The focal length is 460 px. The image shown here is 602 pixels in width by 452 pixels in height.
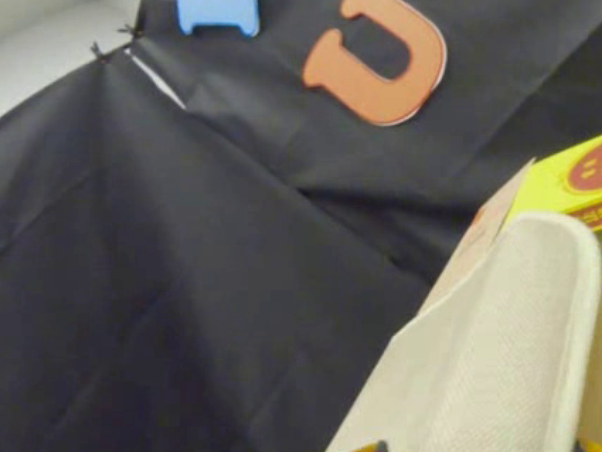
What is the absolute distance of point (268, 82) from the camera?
110.0 cm

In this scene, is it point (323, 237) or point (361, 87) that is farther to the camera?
point (323, 237)

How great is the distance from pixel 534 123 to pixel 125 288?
95.2cm

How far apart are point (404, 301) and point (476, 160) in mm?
424

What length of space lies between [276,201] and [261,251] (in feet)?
0.525

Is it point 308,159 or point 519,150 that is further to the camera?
point 308,159

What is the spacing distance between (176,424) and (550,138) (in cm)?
100.2

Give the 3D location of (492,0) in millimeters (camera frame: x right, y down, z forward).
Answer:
(292, -465, 664)

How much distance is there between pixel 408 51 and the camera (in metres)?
0.827

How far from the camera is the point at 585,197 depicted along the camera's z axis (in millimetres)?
396

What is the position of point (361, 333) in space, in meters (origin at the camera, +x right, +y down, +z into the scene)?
(0.129, 0.278, 1.007)

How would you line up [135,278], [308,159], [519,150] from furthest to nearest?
[308,159]
[135,278]
[519,150]

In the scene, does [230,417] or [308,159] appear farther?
[308,159]

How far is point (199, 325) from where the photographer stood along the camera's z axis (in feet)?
3.201

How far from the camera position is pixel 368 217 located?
112.1cm

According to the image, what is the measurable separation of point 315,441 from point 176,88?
1119 mm

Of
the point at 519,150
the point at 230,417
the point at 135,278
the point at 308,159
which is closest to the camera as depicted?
the point at 519,150

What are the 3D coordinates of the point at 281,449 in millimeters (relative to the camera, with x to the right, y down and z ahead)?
(-86, 520, 855)

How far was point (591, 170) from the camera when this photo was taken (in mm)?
433

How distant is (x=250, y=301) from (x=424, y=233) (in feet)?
1.472

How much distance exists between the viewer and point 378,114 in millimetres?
949

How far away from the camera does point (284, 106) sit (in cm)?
110.5

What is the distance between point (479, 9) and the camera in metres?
0.689
